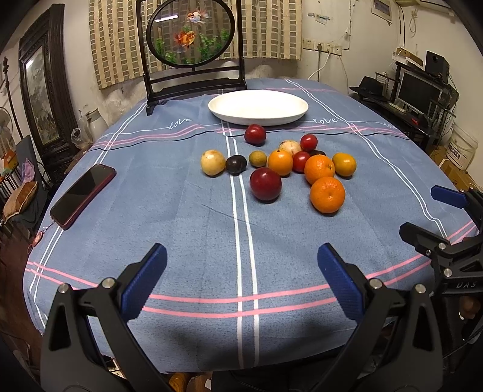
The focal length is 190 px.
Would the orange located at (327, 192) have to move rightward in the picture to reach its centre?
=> no
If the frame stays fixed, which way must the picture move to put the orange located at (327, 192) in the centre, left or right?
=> left
